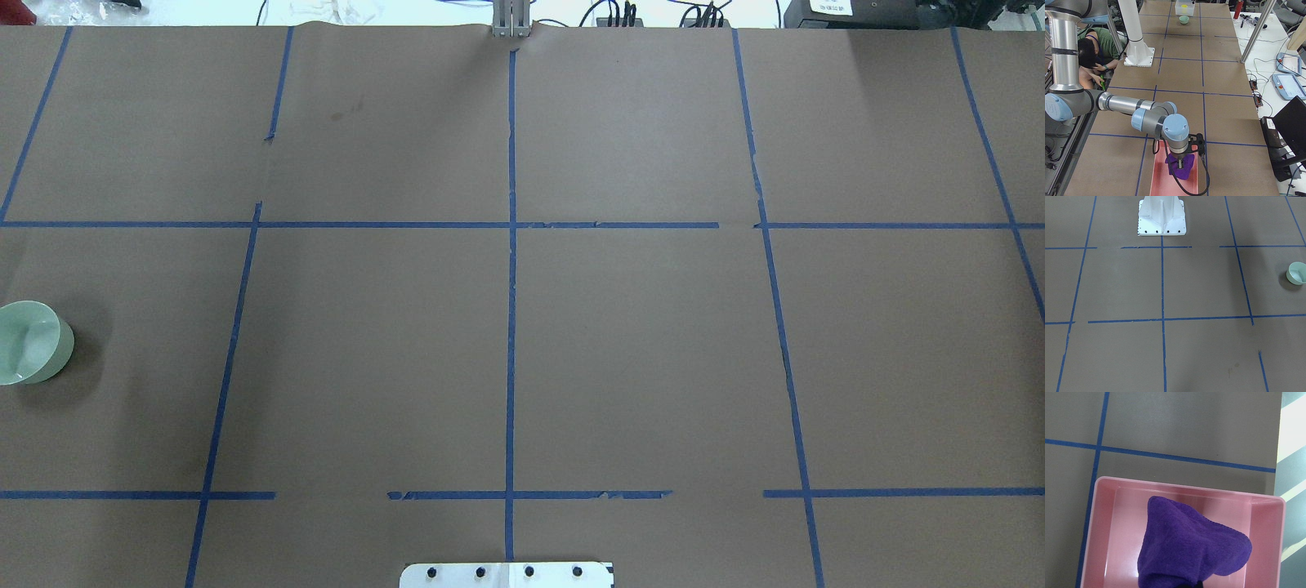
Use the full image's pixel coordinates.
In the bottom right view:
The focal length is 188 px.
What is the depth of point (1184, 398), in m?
0.431
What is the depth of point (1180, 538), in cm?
17.3
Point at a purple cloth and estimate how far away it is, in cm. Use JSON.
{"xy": [1191, 547], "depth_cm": 16.4}
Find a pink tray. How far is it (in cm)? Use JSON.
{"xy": [1106, 527], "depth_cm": 37.4}
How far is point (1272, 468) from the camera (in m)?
0.440
